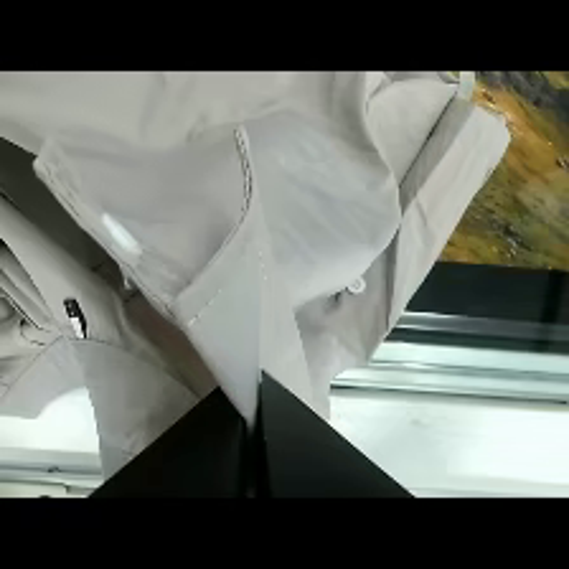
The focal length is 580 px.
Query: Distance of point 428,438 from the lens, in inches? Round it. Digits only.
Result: 19
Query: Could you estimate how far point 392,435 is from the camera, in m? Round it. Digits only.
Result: 0.47
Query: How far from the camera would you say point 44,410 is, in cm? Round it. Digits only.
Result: 46
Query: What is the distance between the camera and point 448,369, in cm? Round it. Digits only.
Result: 46
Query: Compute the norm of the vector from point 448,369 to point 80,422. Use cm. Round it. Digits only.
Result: 30
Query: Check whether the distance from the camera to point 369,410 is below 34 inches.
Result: Yep.
